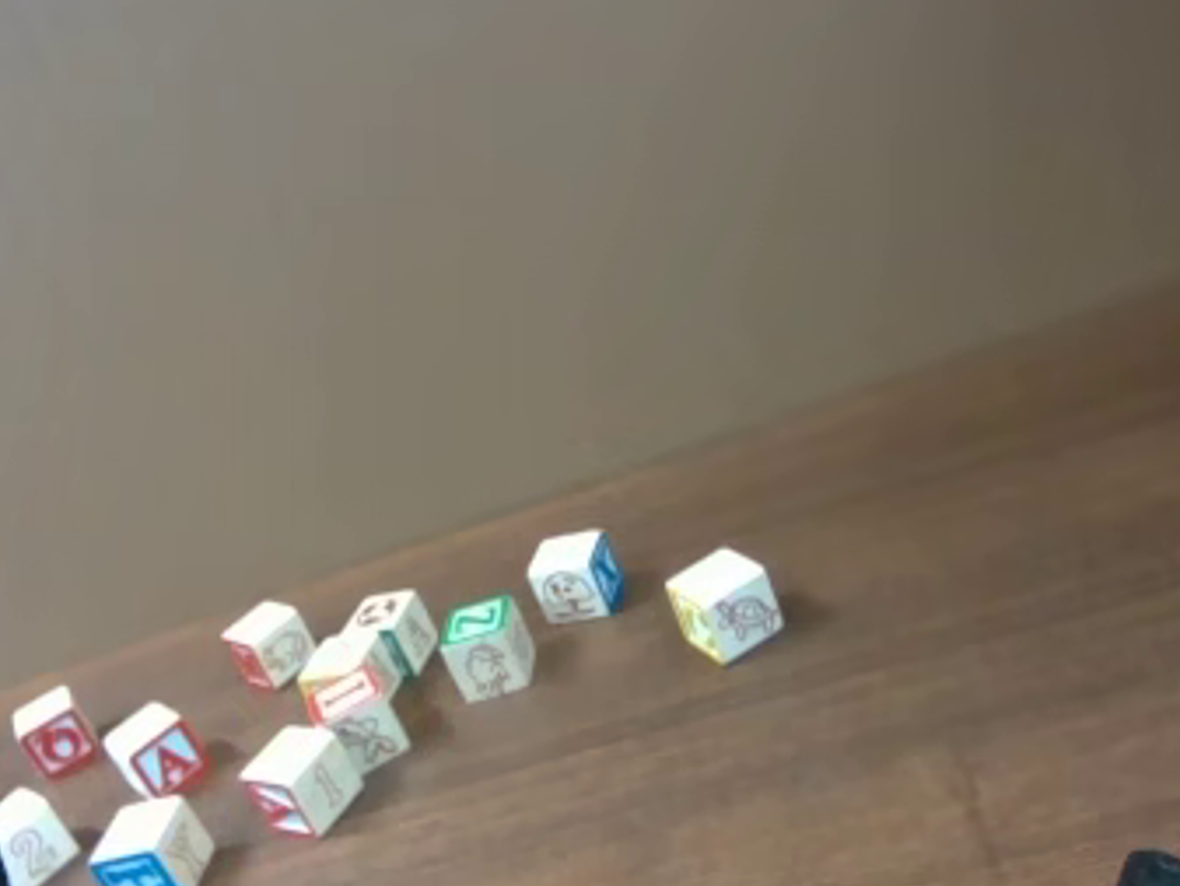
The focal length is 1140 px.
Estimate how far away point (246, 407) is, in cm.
62.7
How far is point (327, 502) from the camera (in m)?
0.652
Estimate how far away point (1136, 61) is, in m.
0.557
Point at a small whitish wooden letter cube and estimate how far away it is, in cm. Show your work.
Position in the image: (719, 593)
Edge pixels: (699, 561), (751, 648)
Span in pixels = √((751 - 699)² + (648 - 561)²) = 101 px
Physical span ≈ 4.0 cm
Distance from the camera = focal length · physical span / span in pixels = 1140 · 4.0 / 101 = 45.1 cm
